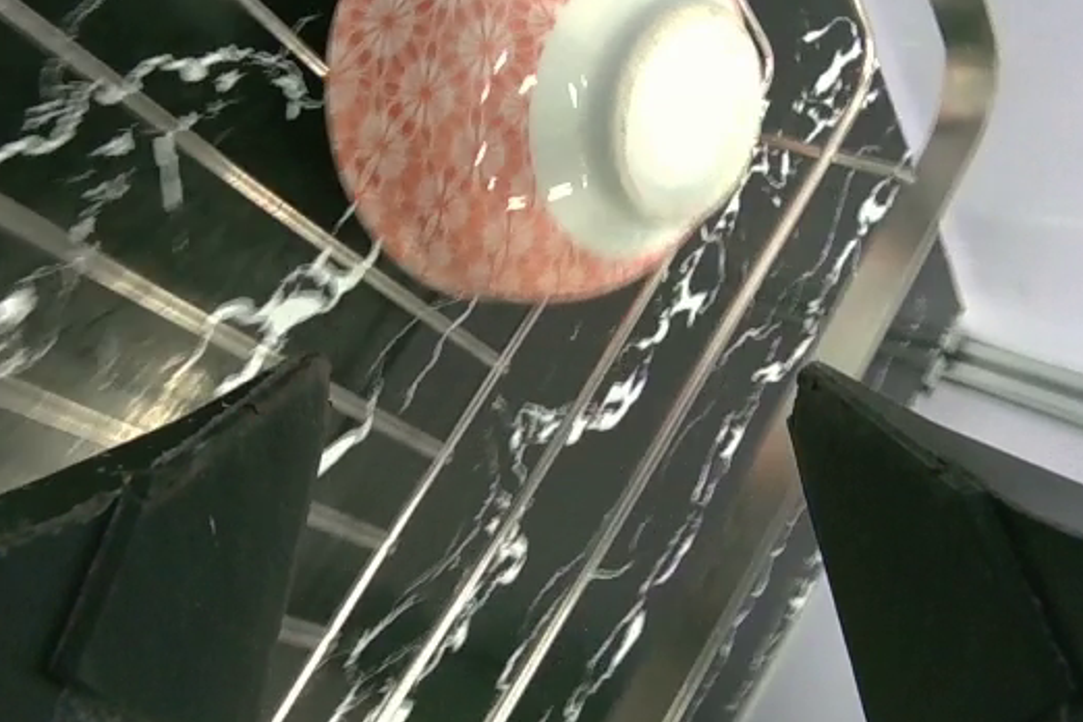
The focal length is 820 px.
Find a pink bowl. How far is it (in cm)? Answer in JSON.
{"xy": [546, 104], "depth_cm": 16.4}
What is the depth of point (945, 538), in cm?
8.8
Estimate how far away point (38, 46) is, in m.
0.166
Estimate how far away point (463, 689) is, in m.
0.304
